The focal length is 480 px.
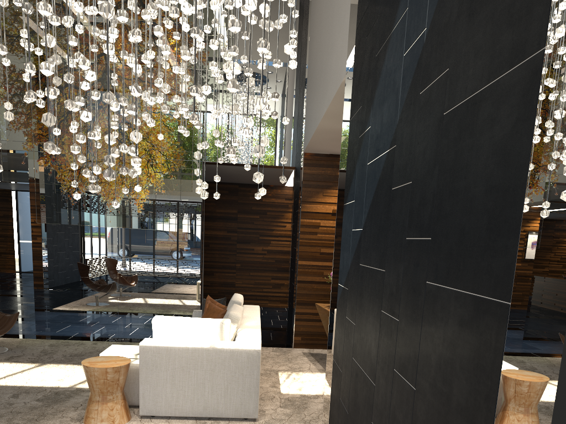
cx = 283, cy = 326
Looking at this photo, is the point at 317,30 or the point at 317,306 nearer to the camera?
the point at 317,30

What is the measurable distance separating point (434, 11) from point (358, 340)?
5.19ft

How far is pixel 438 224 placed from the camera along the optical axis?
1.59m

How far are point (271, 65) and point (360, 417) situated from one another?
692 cm

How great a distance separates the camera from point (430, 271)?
1.65 metres

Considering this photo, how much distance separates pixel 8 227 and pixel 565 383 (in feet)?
61.1

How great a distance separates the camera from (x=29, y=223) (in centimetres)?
1657

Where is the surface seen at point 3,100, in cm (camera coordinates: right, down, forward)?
(-392, -318, 669)

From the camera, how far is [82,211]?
277 inches

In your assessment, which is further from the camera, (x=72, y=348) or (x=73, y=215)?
(x=73, y=215)

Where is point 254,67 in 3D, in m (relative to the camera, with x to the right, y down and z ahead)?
(-0.46, -4.15, 7.64)

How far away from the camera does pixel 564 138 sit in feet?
3.12

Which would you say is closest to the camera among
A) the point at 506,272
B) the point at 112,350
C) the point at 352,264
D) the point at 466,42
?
the point at 506,272

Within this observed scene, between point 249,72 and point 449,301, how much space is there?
1151mm

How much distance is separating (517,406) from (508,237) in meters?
0.40

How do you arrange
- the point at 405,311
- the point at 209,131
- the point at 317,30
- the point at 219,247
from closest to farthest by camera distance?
the point at 405,311 < the point at 317,30 < the point at 209,131 < the point at 219,247

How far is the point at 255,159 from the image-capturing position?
790cm

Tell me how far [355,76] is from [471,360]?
250cm

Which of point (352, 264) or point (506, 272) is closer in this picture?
point (506, 272)

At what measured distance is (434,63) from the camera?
66.4 inches

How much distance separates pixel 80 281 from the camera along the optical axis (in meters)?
8.11

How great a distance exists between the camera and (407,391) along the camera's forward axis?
6.02 ft

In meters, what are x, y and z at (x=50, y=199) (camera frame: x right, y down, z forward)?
(-3.41, -1.86, 6.97)
